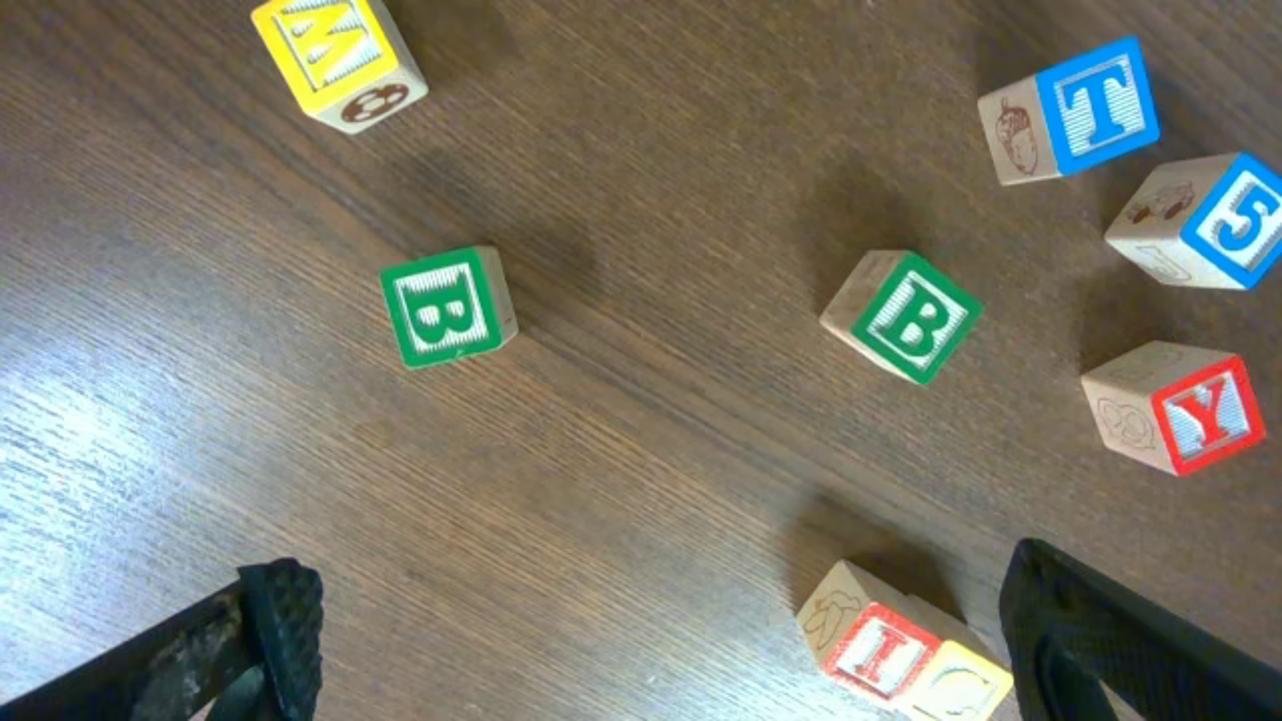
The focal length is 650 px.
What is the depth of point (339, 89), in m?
0.176
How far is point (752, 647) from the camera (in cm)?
24.2
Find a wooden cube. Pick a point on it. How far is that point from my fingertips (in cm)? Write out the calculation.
Where the fingertips would meet: at (634, 591), depth: about 9.5 cm
Wooden cube: at (1172, 399), depth: about 19.9 cm
Ahead = object depth - fingertip depth = 19.9 - 9.5 = 10.4 cm
Right of the fingertips: about 16.6 cm
Down from the fingertips: about -2.2 cm
Total distance = sqrt(ahead^2 + right^2 + down^2) = sqrt(10.4^2 + 16.6^2 + (-2.2)^2) = 19.7 cm
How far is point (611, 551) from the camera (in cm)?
23.4
